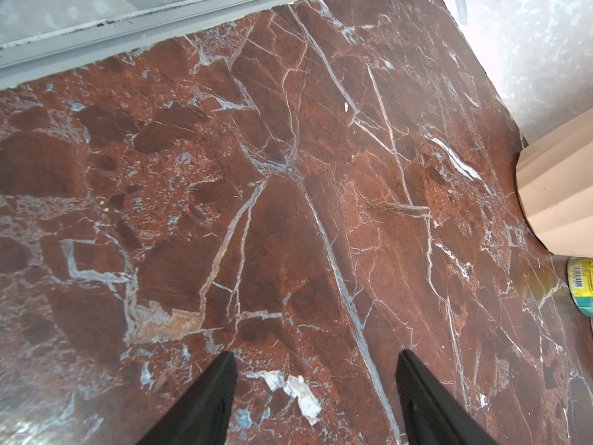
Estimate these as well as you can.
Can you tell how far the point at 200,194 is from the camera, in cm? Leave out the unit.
15.7

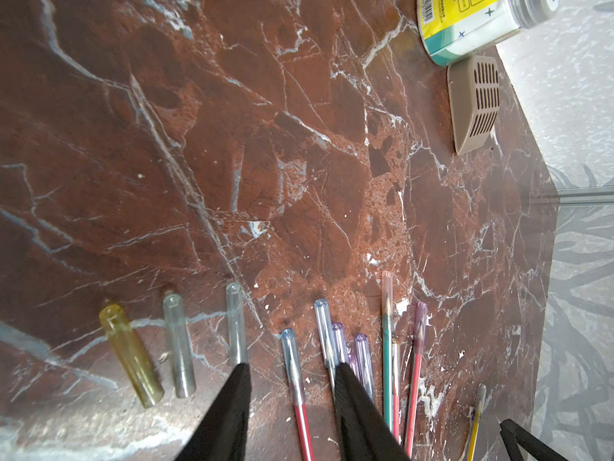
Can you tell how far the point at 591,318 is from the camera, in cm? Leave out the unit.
60.9

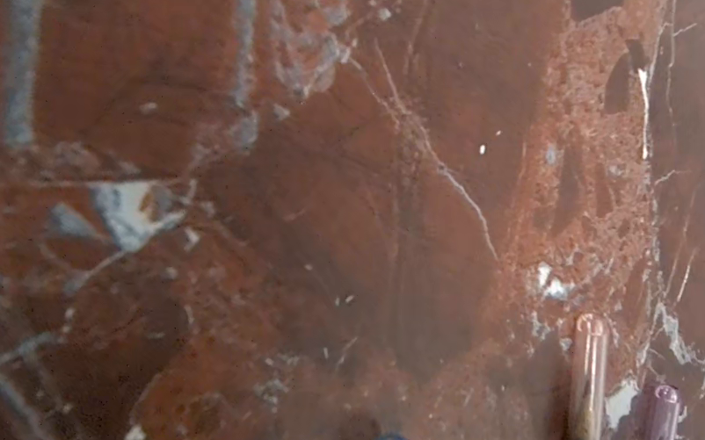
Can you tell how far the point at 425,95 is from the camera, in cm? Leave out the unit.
12.0

